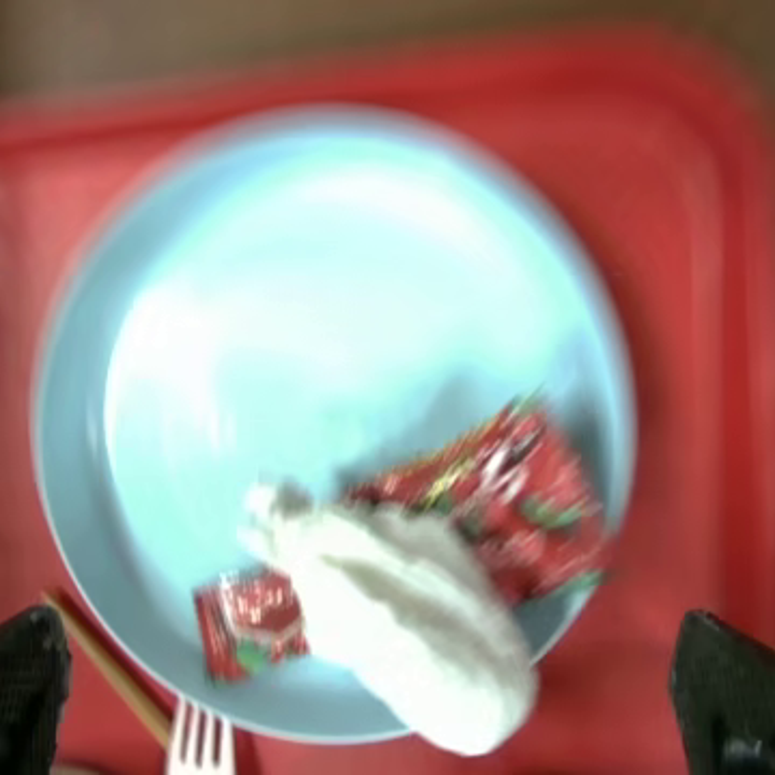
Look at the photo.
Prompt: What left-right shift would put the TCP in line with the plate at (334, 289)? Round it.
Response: Roughly 1 cm to the left.

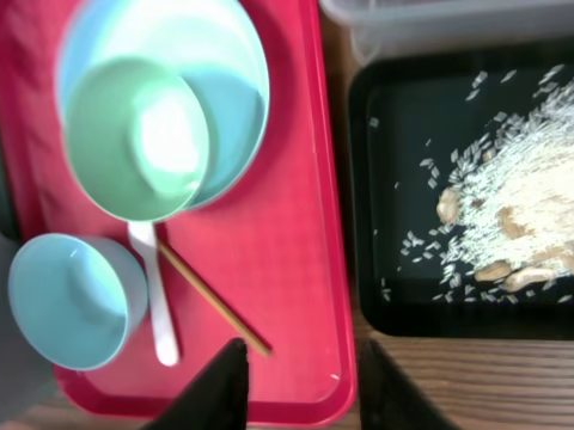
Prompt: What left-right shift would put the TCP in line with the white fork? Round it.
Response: Roughly 14 cm to the left.

